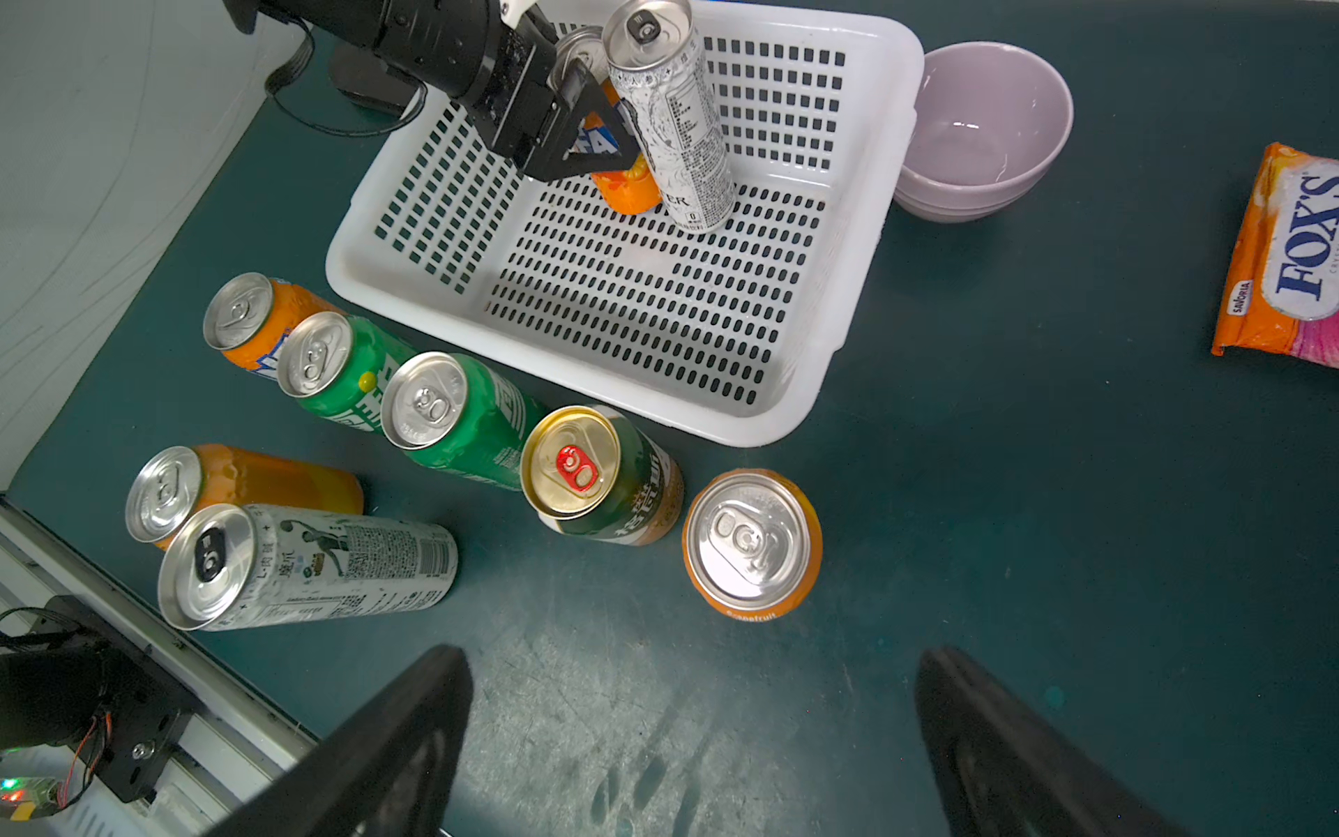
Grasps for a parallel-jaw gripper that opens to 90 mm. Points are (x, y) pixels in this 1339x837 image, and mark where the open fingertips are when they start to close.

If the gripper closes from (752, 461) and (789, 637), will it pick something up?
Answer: Yes

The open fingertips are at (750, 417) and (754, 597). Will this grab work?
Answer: No

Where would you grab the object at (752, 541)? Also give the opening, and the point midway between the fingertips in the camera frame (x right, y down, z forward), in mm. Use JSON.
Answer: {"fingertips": [[692, 610], [817, 485]], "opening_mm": 85, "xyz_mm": [37, 64, 234]}

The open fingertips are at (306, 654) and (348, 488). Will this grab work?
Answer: No

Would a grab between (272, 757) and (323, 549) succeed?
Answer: No

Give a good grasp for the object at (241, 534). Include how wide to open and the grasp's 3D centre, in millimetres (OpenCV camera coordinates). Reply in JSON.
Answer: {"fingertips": [[250, 651], [294, 489]], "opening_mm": 78, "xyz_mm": [-222, 79, 255]}

